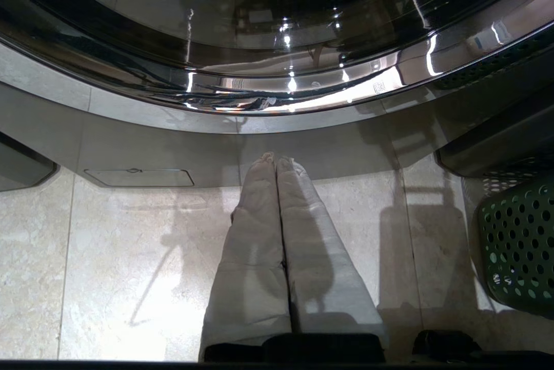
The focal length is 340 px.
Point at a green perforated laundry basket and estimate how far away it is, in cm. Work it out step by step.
Pixel: (525, 215)
Edges: (525, 183), (525, 311)
Size in the image = 311 − 183 = 128 px
Real size ≈ 20.7 cm
Distance = focal length × real size / size in the image = 340 × 20.7 / 128 = 55.0 cm
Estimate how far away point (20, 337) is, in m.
0.611
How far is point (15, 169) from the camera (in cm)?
57.9
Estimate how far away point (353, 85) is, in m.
0.316
